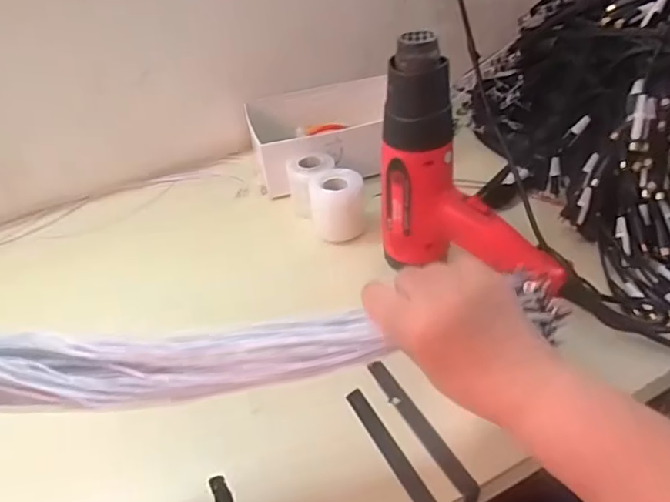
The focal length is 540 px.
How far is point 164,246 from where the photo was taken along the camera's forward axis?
0.78 m

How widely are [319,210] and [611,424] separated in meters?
0.40

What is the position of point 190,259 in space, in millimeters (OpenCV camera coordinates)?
(-211, 12, 792)

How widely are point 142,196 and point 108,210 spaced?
0.157ft

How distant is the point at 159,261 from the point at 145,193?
0.10m

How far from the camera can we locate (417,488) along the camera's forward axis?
0.40 meters

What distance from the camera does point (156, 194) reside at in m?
0.76

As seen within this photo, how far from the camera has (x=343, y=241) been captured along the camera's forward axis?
620 millimetres

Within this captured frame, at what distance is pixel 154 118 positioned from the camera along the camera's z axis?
77.7 centimetres

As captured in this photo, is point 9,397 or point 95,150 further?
point 95,150

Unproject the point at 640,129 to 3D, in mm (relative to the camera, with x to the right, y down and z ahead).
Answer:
(283, -112, 501)

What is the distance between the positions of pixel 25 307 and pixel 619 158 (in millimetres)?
718

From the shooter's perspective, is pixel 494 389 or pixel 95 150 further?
pixel 95 150

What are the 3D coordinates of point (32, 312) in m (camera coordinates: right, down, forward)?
(-0.387, 0.079, 0.692)

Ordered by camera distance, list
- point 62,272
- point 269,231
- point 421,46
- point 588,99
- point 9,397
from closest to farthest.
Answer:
point 9,397
point 421,46
point 588,99
point 62,272
point 269,231

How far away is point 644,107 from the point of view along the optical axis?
507mm

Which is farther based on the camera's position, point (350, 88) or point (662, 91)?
point (350, 88)

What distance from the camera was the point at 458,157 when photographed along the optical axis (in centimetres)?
81.9

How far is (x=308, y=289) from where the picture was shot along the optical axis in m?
0.65

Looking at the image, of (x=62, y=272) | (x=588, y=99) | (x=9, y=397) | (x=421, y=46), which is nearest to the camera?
(x=9, y=397)

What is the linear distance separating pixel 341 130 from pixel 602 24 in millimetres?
313

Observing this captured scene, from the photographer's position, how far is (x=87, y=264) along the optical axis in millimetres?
729

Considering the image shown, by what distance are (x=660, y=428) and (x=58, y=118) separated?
749 millimetres
